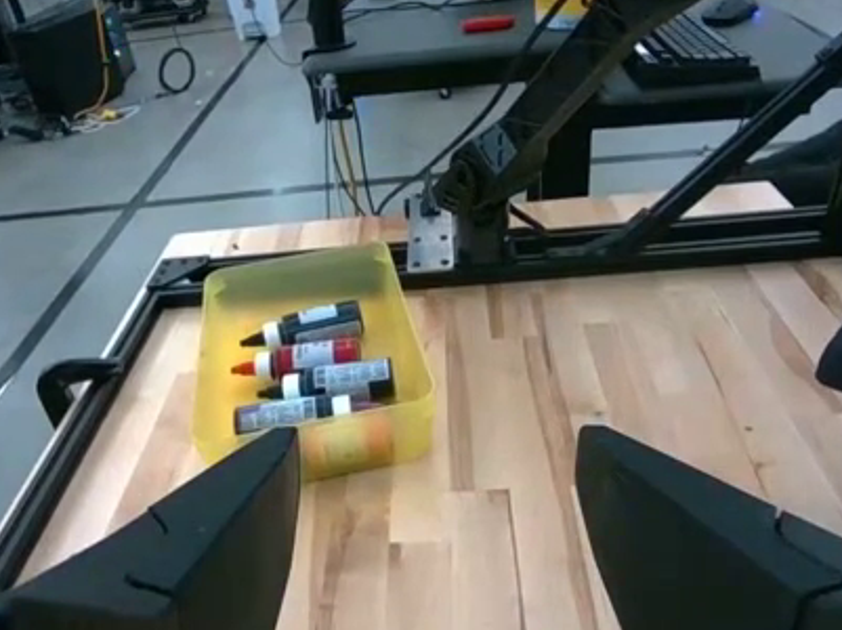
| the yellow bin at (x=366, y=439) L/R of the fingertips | left |
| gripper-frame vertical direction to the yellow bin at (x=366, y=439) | down |
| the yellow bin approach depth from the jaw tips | 14.0 inches |
